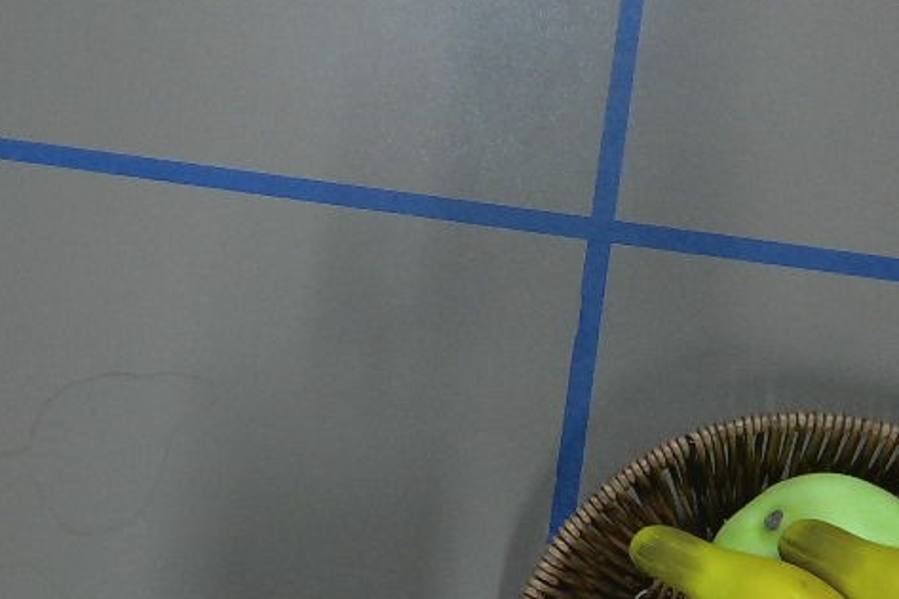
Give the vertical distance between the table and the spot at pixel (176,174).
Around 0.0 centimetres

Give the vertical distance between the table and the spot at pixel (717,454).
Around 3.7 centimetres

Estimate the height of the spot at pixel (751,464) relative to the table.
Around 2.7 centimetres

